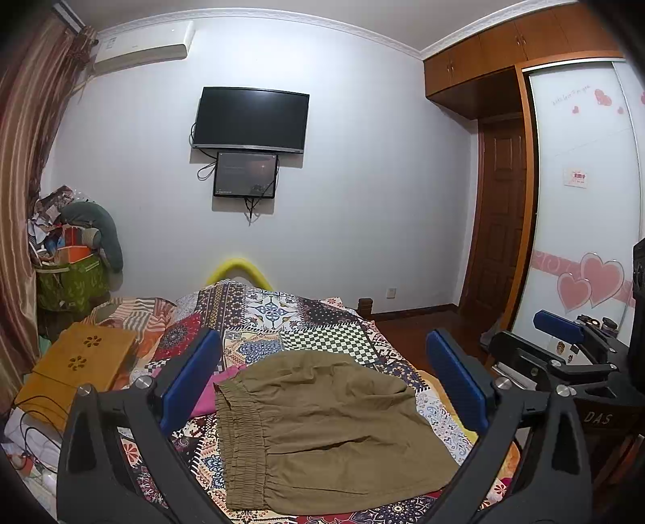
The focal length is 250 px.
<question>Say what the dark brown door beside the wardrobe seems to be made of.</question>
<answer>Wood</answer>
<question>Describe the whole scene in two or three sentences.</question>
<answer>This is a bedroom with brown shorts laid out on a bed with a colourful patterned cover. A black screen hangs on the pale wall, with an air conditioner up in the left corner and a pile of belongings below it. On the right are a brown door and a white wardrobe decorated with pink hearts.</answer>
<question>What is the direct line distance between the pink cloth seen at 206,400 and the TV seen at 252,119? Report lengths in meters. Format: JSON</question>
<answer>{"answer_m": 1.53}</answer>
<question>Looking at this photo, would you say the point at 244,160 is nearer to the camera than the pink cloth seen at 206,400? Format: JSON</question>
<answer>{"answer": false}</answer>
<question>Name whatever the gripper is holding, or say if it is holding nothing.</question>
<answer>Nothing; the jaws are open</answer>
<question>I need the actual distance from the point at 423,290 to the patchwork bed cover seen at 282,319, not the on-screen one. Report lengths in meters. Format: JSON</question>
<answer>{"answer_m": 1.76}</answer>
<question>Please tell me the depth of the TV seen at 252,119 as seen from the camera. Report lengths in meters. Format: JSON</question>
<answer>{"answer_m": 1.35}</answer>
